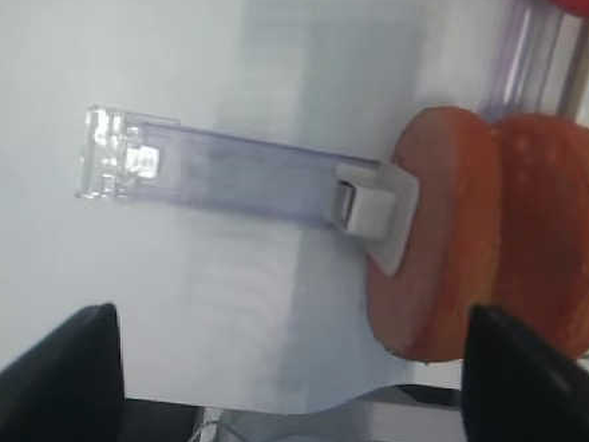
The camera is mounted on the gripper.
For this image, determine the depth of the spot located at (493, 236). (in millimeters) Roughly is fine.

201 millimetres

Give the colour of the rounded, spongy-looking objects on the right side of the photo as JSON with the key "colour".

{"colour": "orange"}

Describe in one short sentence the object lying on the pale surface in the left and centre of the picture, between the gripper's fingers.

It is a long, narrow strip of clear plastic with a small white block at its right end.

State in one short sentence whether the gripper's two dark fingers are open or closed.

The gripper's fingers are open, with a wide gap between them.

